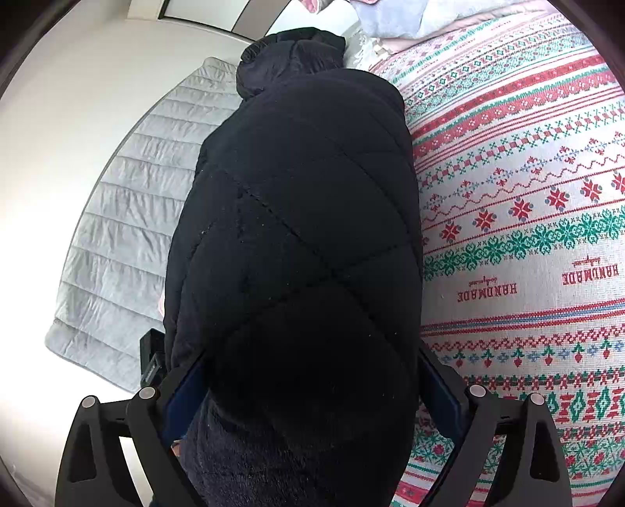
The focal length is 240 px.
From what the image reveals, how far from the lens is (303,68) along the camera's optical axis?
445 millimetres

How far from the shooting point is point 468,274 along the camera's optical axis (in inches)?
4.77

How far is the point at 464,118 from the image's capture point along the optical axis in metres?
0.152

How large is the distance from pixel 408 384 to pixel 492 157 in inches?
6.13

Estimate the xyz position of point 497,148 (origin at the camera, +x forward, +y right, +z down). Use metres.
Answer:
(0.121, 0.130, -0.078)

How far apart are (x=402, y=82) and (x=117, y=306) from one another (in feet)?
2.739

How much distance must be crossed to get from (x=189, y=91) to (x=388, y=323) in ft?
4.412

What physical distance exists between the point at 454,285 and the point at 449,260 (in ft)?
0.057

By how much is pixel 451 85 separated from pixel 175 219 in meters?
0.788

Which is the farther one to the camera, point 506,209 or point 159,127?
point 159,127

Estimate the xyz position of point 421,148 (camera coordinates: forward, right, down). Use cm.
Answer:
(19.0, 9.9, -9.8)

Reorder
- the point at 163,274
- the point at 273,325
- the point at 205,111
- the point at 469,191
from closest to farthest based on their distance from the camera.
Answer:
the point at 273,325 < the point at 469,191 < the point at 163,274 < the point at 205,111

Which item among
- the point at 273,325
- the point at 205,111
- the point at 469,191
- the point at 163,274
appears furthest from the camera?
the point at 205,111

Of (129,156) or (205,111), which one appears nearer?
(129,156)

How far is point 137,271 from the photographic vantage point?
0.584 m

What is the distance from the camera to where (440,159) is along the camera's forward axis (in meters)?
0.167

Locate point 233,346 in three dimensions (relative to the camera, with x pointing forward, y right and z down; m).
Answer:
(0.093, -0.034, 0.039)

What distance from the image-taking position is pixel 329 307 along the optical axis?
89 mm

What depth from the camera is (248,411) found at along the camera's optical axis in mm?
83

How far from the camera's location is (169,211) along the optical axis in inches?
27.19

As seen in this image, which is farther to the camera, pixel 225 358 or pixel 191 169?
pixel 191 169

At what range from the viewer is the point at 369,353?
0.277ft

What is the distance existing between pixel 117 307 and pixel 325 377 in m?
0.729
